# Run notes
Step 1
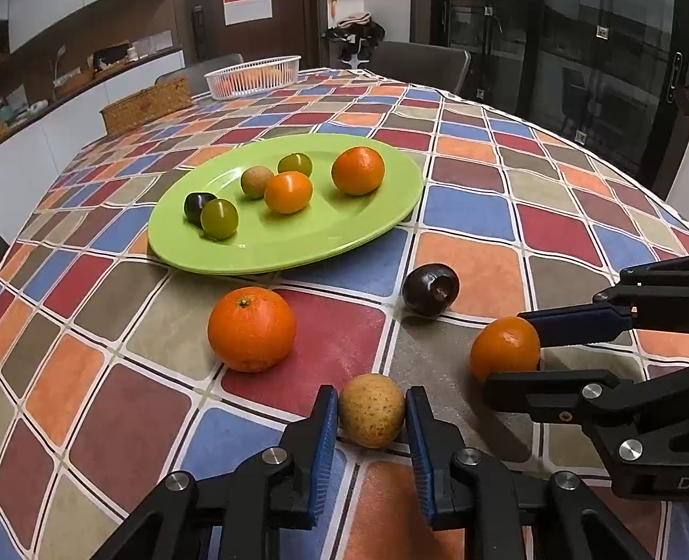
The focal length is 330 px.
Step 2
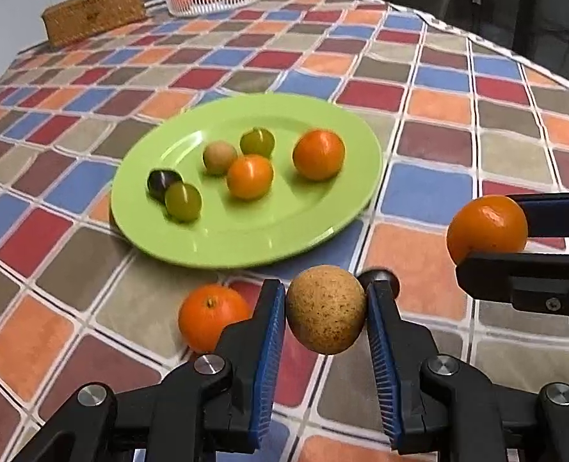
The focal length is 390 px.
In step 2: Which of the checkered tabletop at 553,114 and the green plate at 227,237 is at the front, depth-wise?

the green plate

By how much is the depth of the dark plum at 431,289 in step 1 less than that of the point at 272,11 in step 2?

550 mm

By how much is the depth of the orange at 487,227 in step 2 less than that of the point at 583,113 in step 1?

829 mm

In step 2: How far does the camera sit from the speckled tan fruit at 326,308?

roughly 113 mm

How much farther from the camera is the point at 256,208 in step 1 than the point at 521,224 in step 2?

123 mm

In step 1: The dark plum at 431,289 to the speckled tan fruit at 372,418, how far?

roughly 71 mm

